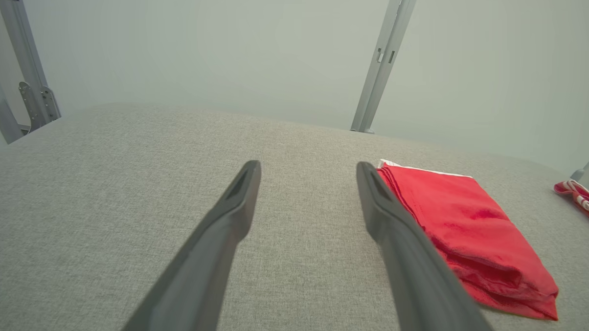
Measured in 3D, the distance from the garment at pixel (458,218) to pixel (175,130) is 15.1 inches.
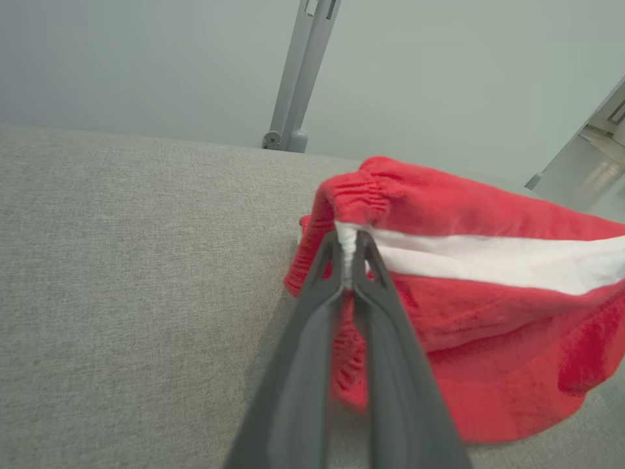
Measured in 3D, the distance from the slanted grey metal post at pixel (301,72) to pixel (15,265) is 22.0 inches.
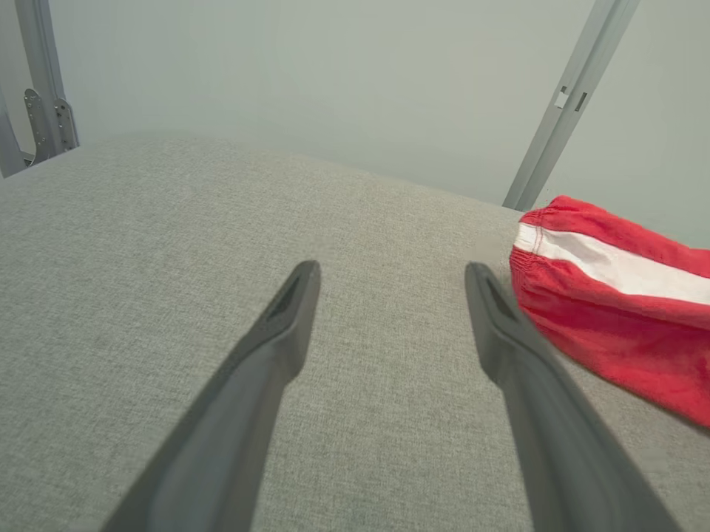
Measured in 3D, the distance from the shorts at pixel (648,325) to pixel (330,290) is 8.5 inches.
